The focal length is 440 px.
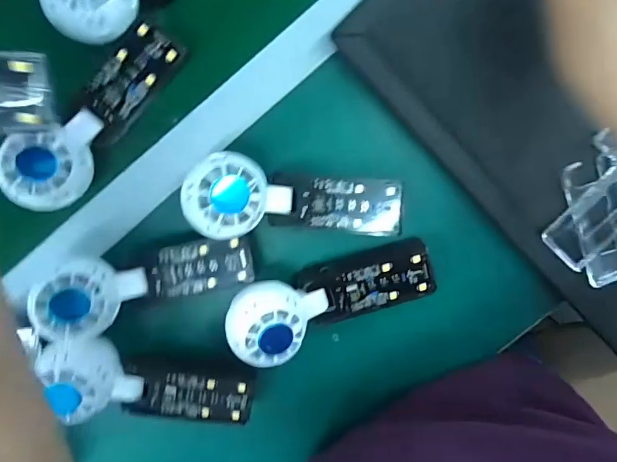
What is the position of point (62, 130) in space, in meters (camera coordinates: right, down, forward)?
(-0.186, -0.078, 0.332)

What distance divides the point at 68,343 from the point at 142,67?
21.6cm

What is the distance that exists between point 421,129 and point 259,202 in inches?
5.72

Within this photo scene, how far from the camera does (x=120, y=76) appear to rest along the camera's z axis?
0.335m

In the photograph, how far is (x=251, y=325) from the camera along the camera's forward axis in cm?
33.2

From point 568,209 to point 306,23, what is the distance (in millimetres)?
260

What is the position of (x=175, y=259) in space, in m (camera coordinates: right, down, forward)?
(-0.106, 0.021, 0.357)

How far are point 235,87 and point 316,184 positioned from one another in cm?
10.5

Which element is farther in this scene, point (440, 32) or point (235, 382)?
point (235, 382)

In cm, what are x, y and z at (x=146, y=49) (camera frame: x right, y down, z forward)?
(-12.4, -14.0, 32.7)

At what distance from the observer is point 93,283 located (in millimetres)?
339

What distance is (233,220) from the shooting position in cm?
32.0

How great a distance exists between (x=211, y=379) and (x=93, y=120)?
23.0cm

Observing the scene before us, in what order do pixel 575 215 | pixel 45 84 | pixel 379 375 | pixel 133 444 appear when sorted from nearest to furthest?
1. pixel 45 84
2. pixel 575 215
3. pixel 133 444
4. pixel 379 375

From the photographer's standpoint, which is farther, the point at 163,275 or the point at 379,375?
the point at 379,375

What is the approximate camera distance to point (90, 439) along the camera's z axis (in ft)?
1.217

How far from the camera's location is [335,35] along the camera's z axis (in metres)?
0.320

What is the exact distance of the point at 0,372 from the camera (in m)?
0.244

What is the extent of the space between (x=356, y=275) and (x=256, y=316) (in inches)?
3.37

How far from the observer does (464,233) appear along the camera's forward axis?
0.397 m

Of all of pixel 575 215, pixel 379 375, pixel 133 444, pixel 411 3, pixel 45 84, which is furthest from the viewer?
pixel 379 375

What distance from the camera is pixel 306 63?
0.342 m
